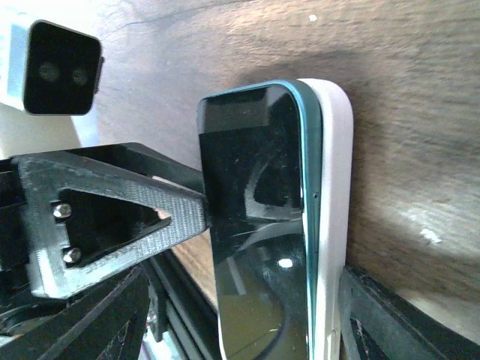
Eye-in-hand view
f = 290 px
The gap from the gripper tips to the teal-edged phone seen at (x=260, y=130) is around 51 mm.
